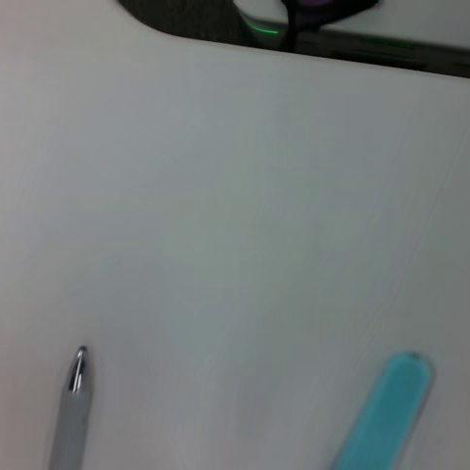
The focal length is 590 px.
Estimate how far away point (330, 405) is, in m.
0.219
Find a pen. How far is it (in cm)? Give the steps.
Pixel: (70, 431)
Endpoints: (60, 407), (89, 412)
Size in pixels = sqrt((89 - 60)^2 + (412 - 407)^2) = 29 px
True size ≈ 1.1 cm
Distance from the camera = focal length * true size / size in pixels = 590 * 1.1 / 29 = 22.4 cm
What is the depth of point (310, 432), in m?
0.222
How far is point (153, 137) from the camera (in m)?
0.219
